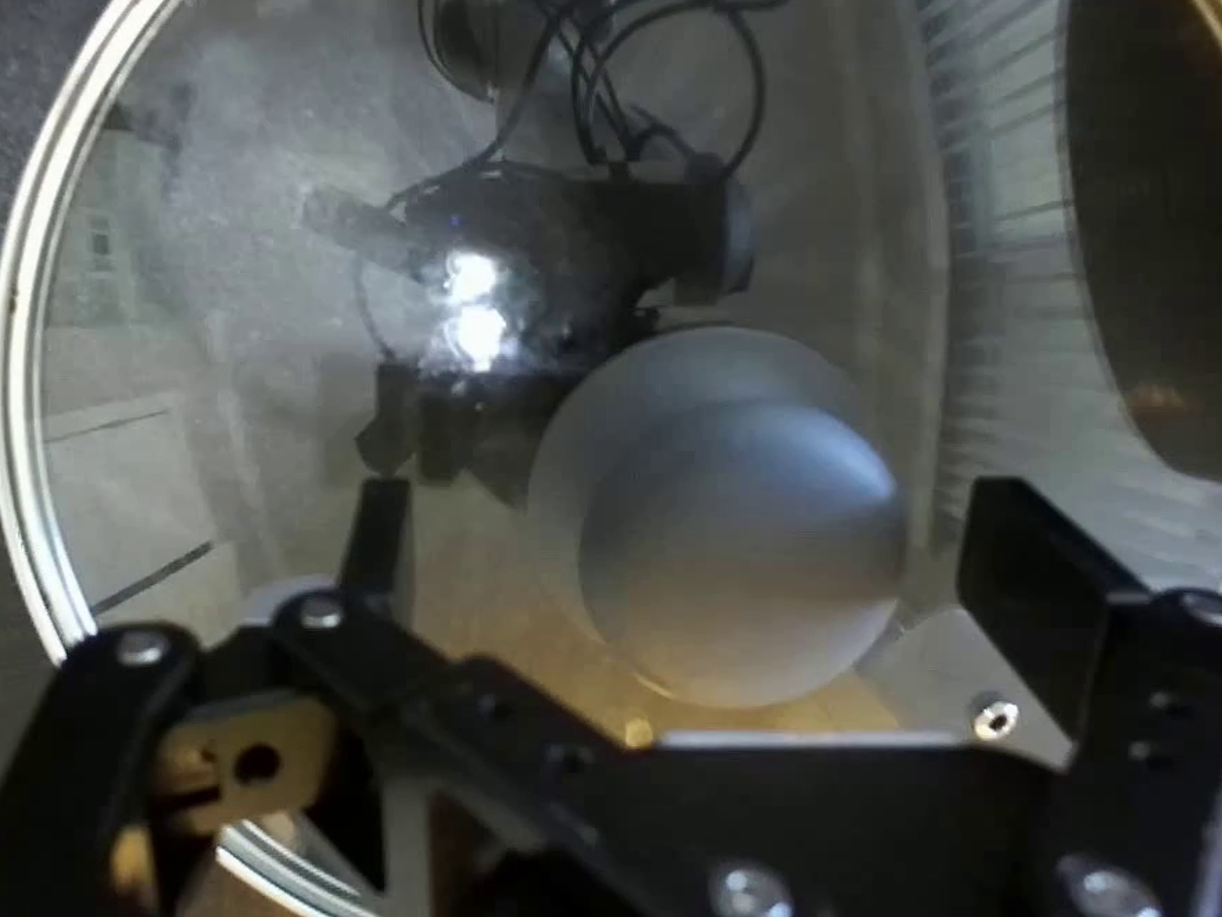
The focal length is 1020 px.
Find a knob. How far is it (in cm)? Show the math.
Position in the image: (738, 551)
Edge pixels: (581, 542), (901, 565)
Span in the image = sqrt((901 - 581)^2 + (565 - 542)^2) = 321 px
Actual span ≈ 4.9 cm
Distance = focal length * actual span / span in the image = 1020 * 4.9 / 321 = 15.6 cm
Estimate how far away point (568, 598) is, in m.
0.171
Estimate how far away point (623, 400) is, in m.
0.168
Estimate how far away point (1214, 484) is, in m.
0.218
